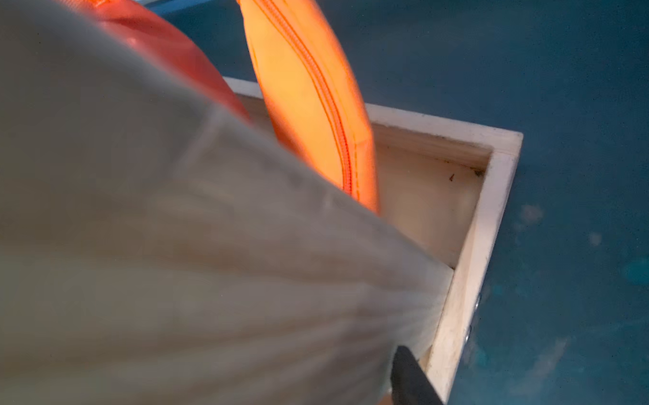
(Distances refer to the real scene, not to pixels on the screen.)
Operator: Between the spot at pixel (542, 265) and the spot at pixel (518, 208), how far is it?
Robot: 4.1 cm
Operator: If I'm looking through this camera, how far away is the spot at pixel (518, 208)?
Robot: 24.6 cm
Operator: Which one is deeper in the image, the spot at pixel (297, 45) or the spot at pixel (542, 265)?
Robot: the spot at pixel (542, 265)
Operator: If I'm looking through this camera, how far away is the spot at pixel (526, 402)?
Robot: 22.1 cm
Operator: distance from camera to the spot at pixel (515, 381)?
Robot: 22.6 cm
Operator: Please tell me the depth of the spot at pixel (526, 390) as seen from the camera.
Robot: 22.2 cm
